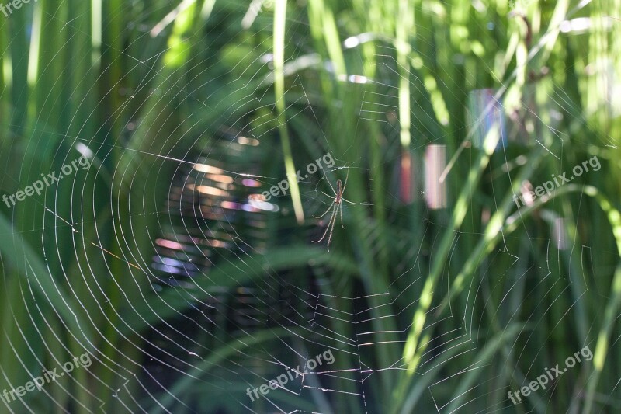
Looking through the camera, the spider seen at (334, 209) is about twenty-two centimetres away.
